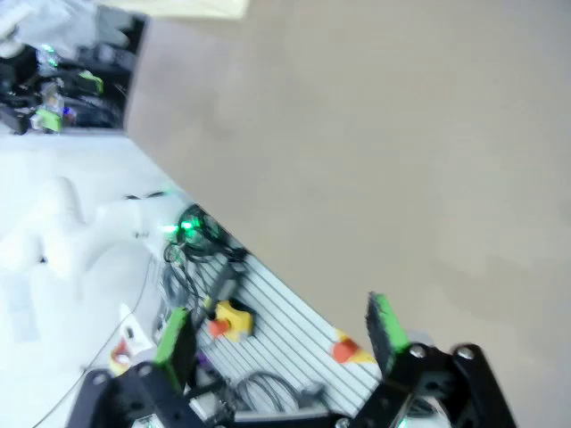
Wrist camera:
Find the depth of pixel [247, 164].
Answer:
54.5cm
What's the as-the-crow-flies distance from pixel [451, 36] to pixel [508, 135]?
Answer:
15.1cm
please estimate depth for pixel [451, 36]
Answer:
33.5cm
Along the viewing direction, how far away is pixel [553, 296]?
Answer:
24.6cm
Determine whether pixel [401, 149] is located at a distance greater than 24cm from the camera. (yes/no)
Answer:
Yes
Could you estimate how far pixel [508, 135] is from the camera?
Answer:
31.2cm
